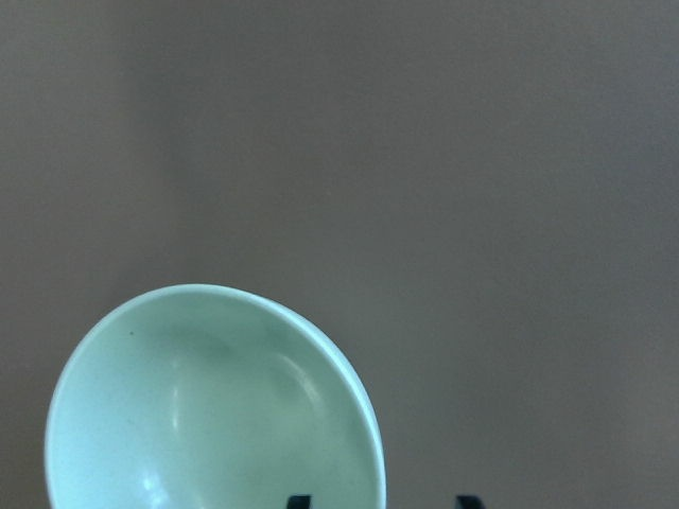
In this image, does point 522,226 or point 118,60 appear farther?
point 118,60

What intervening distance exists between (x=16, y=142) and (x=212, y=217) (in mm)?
121

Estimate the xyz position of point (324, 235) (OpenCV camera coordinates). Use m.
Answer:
(-0.007, -0.007, 0.216)

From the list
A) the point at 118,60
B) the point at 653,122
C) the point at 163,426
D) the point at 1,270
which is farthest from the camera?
the point at 1,270

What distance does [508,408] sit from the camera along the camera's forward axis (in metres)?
0.199

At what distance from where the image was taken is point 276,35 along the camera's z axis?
21.8 centimetres

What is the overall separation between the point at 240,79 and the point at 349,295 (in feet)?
0.360

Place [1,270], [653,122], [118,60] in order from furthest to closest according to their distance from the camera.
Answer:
[1,270], [118,60], [653,122]

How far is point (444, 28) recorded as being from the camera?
0.655 feet

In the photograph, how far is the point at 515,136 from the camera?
194 mm

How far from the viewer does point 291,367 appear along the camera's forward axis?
20.7 centimetres

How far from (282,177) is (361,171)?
36 millimetres

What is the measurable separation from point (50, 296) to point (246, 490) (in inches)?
5.62

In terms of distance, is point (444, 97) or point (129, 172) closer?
point (444, 97)

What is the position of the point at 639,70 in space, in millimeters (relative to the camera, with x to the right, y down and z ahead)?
(111, -68, 182)

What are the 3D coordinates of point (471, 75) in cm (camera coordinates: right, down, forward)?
(5.3, -7.1, 19.8)

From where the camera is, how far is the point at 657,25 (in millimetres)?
180

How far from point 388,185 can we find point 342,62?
57mm

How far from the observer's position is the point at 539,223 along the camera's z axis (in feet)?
0.634

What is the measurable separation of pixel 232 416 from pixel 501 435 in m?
0.113

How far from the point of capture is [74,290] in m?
0.250

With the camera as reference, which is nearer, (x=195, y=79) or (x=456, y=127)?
(x=456, y=127)

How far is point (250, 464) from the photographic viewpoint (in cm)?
21.1
